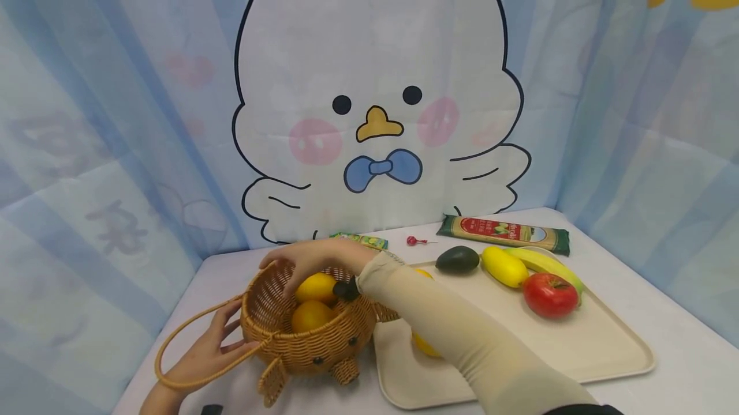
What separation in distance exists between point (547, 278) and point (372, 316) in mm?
323

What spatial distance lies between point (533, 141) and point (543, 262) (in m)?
0.322

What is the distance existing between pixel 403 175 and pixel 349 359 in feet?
1.528

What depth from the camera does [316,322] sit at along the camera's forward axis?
47.3 cm

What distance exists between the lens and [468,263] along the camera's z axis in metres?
0.611

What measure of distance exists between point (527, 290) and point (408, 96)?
1.573ft

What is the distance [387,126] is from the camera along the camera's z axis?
64.4cm

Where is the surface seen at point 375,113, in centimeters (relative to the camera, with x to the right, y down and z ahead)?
(1.9, -24.0, 63.3)

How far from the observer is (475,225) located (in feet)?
2.391

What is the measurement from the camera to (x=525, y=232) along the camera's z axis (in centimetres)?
68.6

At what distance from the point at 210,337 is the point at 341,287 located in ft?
0.677

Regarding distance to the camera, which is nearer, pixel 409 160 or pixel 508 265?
pixel 508 265

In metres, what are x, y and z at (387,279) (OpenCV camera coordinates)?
(0.025, 0.094, 0.343)

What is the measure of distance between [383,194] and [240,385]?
52.9 cm

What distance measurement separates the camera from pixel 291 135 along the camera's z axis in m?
0.609

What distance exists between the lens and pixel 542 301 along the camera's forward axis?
0.482 meters

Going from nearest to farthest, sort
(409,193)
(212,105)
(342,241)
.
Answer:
(342,241) → (212,105) → (409,193)

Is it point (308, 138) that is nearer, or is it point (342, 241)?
point (342, 241)

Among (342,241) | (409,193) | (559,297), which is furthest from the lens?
(409,193)

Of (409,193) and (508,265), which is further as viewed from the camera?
(409,193)

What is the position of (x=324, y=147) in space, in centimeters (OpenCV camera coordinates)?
(-9.5, -15.4, 62.1)

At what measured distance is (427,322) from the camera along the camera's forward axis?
1.032 ft

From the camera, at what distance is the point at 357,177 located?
694mm
